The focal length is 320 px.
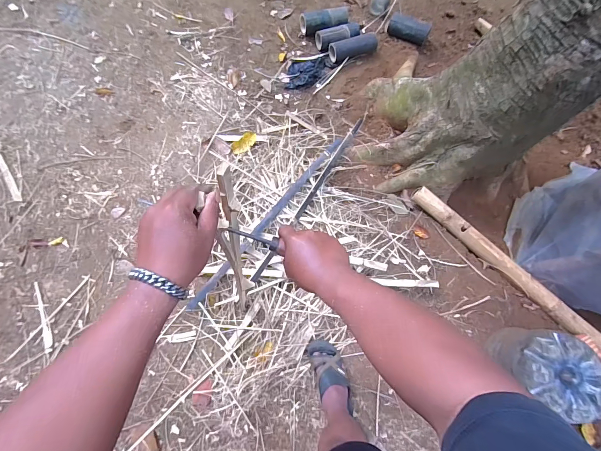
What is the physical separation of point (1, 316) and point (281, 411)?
109.0 centimetres

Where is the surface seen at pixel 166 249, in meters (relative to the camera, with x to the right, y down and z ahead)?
(-0.141, 0.025, 0.331)

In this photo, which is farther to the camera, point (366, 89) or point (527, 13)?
point (366, 89)

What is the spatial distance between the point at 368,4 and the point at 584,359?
187.8cm

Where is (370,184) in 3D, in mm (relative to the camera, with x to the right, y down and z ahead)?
(304, -182, 1389)

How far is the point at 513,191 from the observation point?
146.1cm

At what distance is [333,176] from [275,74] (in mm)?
671

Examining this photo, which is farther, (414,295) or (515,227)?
(515,227)

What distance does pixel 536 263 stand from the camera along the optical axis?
132.2cm

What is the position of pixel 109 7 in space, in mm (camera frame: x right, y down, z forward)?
(-1029, -1179, 1617)

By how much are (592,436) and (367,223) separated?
0.991 meters

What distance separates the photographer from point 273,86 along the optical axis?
1.570 metres

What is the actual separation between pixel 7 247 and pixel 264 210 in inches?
41.09

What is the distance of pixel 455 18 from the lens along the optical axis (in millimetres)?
1775

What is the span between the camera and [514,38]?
89.0cm

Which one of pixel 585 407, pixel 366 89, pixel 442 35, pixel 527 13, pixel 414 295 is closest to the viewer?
pixel 527 13

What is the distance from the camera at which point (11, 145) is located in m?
1.345

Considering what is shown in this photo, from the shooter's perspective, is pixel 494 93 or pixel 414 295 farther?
pixel 414 295

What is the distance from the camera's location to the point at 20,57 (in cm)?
149.6

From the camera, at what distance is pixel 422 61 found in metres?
1.744

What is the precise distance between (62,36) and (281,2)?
46.49 inches

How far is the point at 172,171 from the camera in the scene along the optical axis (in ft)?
4.353

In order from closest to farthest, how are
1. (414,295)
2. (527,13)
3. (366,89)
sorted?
(527,13) → (414,295) → (366,89)
